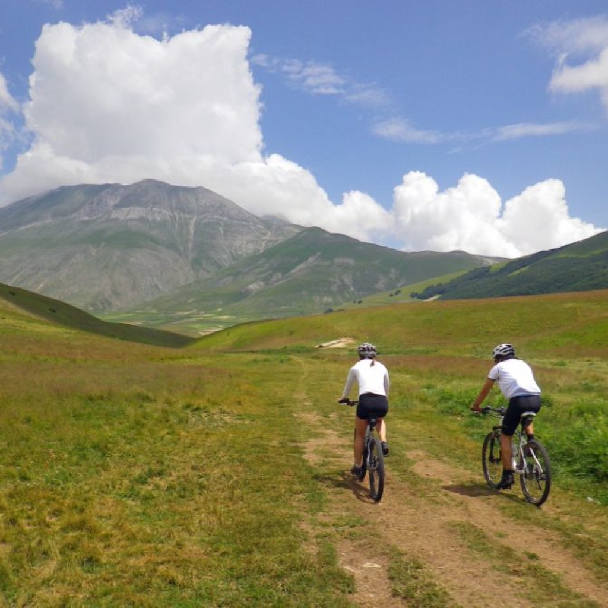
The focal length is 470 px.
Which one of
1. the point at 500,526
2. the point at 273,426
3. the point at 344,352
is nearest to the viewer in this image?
the point at 500,526

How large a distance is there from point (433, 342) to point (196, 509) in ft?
230

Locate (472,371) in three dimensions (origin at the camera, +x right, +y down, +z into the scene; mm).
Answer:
(12968, 5237, 36531)

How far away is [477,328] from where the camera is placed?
258ft

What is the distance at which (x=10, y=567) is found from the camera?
7.29 m

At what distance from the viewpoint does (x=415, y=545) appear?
8.62 m

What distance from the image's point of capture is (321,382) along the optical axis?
111 ft

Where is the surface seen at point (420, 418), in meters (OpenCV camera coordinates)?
(5.25, 5.14, 21.33)

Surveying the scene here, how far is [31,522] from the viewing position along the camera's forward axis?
9039mm

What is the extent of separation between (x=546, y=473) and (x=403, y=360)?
38804 mm

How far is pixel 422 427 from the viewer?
1936 centimetres

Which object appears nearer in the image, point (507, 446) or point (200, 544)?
point (200, 544)

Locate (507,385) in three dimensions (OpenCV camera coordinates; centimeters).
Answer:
(483, 193, 1122)

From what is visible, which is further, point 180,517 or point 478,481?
point 478,481

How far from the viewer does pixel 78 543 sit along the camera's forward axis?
8.23m

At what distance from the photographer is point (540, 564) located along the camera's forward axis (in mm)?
7828

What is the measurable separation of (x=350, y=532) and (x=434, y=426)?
11490 mm

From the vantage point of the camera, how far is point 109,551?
807 cm

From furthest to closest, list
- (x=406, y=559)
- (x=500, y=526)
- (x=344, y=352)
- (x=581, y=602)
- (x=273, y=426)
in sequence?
(x=344, y=352) > (x=273, y=426) > (x=500, y=526) > (x=406, y=559) > (x=581, y=602)

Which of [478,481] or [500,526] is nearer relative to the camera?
[500,526]

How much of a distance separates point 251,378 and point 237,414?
14.7 m

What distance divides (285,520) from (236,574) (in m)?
2.23

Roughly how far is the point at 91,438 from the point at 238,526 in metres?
8.02
